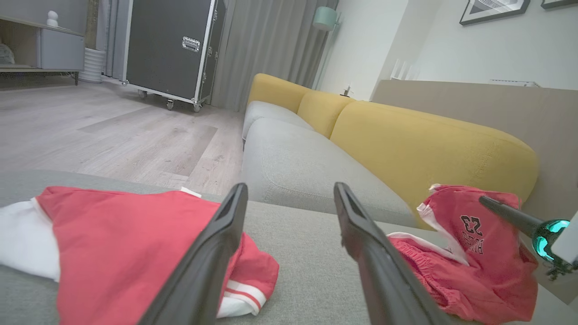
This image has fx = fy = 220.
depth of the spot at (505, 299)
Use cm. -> Approximately 25.7 centimeters.
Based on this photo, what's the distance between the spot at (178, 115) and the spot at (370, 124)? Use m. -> They're about 1.864 meters apart.
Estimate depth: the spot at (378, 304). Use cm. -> About 6.3 centimeters from the camera.
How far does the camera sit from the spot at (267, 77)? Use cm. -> Roughly 260.5 centimeters from the viewpoint.
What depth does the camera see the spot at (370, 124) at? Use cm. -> It's about 122.5 centimeters away.
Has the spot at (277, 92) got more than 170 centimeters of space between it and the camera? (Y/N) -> Y
